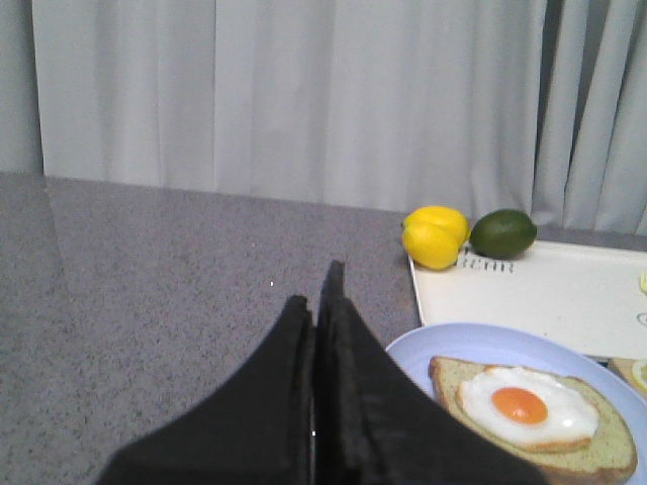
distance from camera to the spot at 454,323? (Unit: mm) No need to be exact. 483
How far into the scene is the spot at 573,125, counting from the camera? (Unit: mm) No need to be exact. 766
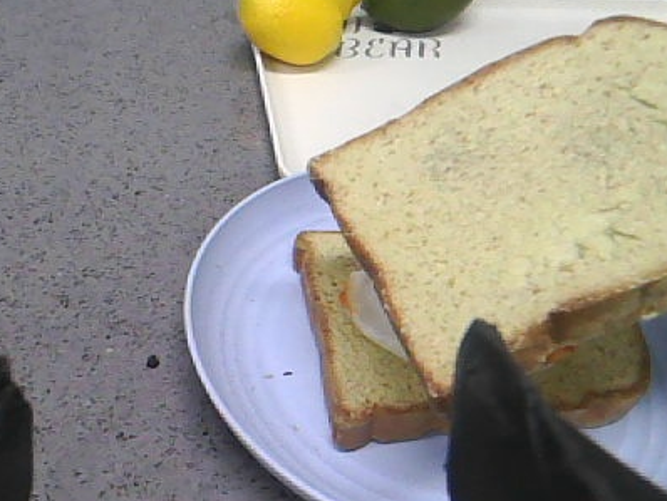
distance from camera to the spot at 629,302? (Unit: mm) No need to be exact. 264
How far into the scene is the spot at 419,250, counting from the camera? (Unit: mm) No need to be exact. 278
